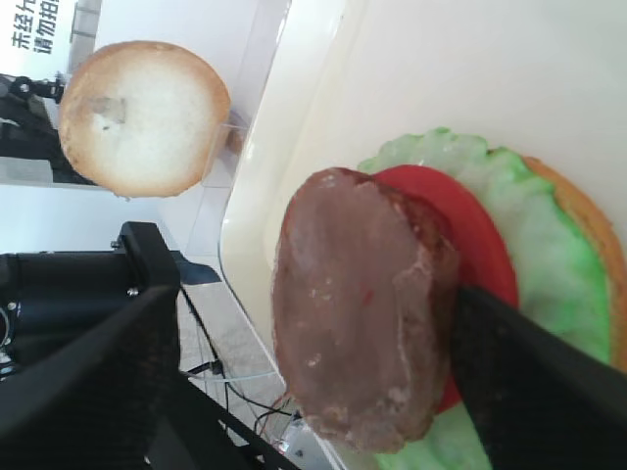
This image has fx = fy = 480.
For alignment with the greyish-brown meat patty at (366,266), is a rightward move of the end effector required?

yep

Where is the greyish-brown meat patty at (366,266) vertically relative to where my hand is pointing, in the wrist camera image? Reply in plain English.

For the arm to point straight at the greyish-brown meat patty at (366,266), its up/down shift in the gripper's own frame is 1.4 cm up.

